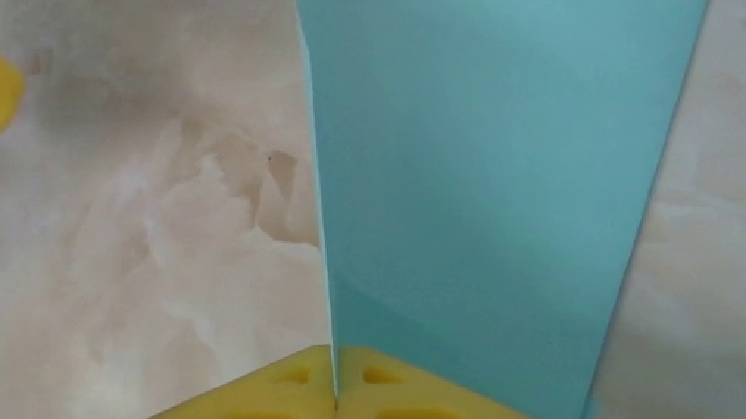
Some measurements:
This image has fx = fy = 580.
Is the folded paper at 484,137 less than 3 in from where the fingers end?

yes

